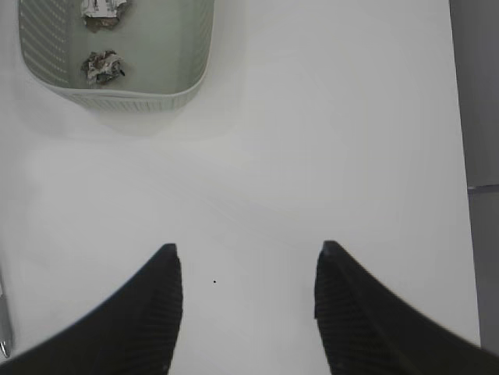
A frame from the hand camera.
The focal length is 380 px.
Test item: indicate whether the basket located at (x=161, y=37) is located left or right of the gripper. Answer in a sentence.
To line up with the basket, the gripper must shift left.
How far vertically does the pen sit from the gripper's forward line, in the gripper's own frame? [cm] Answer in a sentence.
The up/down offset of the pen from the tool axis, in the gripper's frame, is 20.4 centimeters down.
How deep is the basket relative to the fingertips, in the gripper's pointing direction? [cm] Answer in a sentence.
Looking down the gripper's axis, the fingertips are behind the basket by 34.1 centimeters.
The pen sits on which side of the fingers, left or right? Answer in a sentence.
Measured against the claw, the pen lies left.
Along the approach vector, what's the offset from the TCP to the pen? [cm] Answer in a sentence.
Ignoring sideways offset, the pen is ahead of the fingertips along the gripper's axis by 17.0 centimeters.
